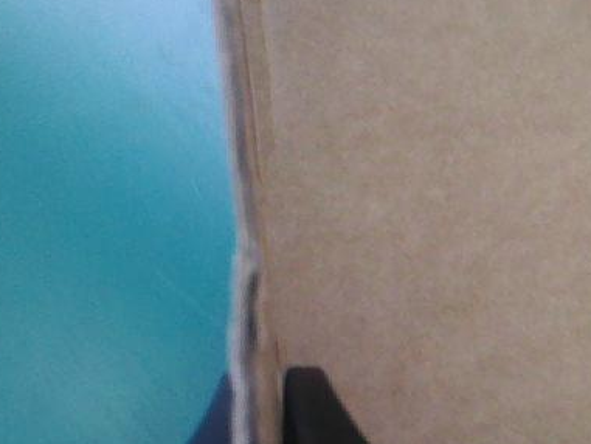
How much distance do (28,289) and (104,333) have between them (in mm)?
46

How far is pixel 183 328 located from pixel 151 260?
0.034 meters

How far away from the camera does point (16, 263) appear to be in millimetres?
356

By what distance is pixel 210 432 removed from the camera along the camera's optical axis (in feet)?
0.312

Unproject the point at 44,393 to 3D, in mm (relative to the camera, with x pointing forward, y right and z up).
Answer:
(342, -113, -77)

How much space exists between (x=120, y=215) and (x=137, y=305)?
0.041 m

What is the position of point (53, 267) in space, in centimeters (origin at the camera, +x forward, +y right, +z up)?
(34.9, -11.1, -2.1)

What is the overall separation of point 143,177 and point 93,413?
0.106 m

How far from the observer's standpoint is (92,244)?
34.3 cm

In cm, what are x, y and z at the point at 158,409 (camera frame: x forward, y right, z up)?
(32.2, -5.8, -7.9)

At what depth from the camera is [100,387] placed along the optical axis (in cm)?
33.3

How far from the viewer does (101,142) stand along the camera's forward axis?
0.348 meters

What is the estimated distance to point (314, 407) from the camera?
10.1cm

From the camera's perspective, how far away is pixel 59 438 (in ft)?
1.104

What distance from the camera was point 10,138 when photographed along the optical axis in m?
0.364

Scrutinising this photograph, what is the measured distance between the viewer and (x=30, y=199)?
1.171 ft

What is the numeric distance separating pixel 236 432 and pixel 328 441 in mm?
11
